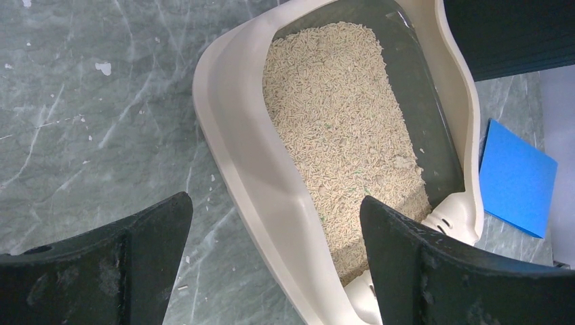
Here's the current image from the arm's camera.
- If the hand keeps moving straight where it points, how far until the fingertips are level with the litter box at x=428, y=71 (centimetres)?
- about 22.7 centimeters
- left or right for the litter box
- right
